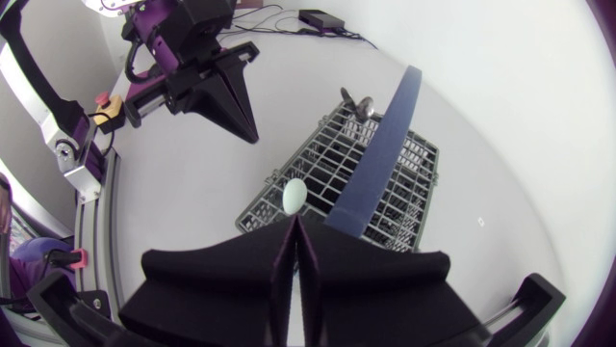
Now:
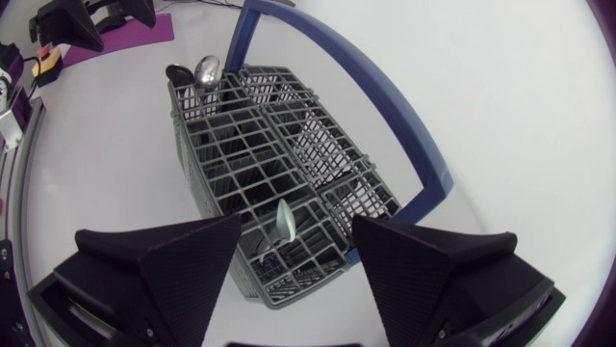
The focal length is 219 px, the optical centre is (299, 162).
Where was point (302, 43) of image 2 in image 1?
[365, 64]
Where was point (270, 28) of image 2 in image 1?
[331, 52]
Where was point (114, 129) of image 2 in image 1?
[208, 177]
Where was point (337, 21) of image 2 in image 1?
[391, 35]
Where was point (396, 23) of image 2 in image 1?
[448, 33]
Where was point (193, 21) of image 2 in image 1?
hidden
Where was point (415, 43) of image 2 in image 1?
[469, 52]
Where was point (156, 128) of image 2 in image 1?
[254, 173]
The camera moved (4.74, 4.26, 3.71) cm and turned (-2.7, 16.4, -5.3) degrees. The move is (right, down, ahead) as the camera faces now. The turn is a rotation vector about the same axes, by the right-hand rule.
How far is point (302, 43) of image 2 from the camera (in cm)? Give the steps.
Same point in image 1: (365, 64)
Lens distortion: too large to triangulate
Depth by eye ≈ 62.9 cm
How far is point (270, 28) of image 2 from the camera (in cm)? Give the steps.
Same point in image 1: (331, 52)
Lens distortion: too large to triangulate
Depth by eye ≈ 63.6 cm
